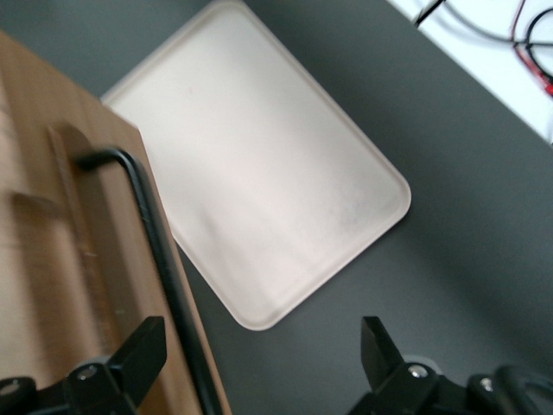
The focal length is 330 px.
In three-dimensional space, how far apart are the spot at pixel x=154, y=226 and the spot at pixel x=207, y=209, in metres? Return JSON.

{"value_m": 0.235}

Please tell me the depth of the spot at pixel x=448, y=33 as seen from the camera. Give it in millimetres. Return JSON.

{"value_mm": 443}

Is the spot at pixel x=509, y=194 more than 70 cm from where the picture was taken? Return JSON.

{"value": false}

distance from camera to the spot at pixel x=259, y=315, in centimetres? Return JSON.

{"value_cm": 41.7}

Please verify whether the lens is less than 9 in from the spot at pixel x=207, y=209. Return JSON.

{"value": false}

